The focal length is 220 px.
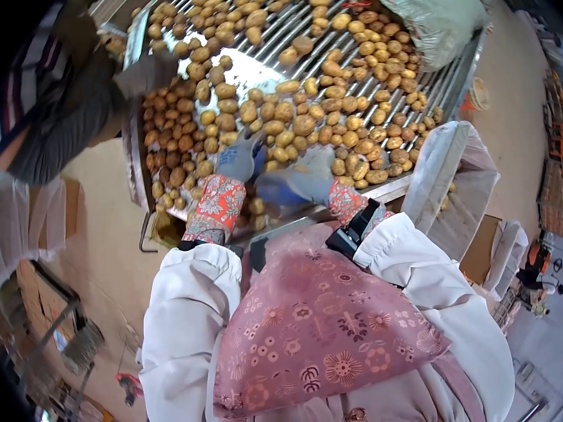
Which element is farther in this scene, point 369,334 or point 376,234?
point 376,234

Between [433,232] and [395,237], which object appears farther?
[433,232]

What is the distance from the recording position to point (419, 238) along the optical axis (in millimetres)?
284

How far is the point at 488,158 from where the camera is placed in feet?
1.600

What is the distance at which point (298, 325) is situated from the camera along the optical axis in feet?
0.608

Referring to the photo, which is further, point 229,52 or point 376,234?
point 229,52

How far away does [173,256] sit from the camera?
28.8cm

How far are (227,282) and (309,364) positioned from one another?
19.6 cm

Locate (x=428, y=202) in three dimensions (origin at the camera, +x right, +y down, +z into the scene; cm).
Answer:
(42.4, -3.0, 52.3)

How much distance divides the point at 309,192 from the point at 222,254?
0.183 m

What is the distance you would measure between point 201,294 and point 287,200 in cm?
22.7

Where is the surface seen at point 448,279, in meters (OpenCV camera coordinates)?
(0.209, 0.085, 0.202)

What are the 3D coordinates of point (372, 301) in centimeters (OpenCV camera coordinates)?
(9.4, 9.5, 19.9)

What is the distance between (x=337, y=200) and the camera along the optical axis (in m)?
0.357

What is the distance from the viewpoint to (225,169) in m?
0.388

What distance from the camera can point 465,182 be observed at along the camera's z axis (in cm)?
64.3

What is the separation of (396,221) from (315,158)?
0.294 m

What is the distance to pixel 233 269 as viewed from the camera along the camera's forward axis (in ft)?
1.066

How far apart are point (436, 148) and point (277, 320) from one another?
2.097 feet

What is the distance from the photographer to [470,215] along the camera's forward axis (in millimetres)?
588

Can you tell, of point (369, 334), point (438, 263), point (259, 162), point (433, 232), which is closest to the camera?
point (369, 334)

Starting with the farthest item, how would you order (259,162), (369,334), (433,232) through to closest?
(433,232), (259,162), (369,334)

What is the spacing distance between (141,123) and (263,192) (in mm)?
356
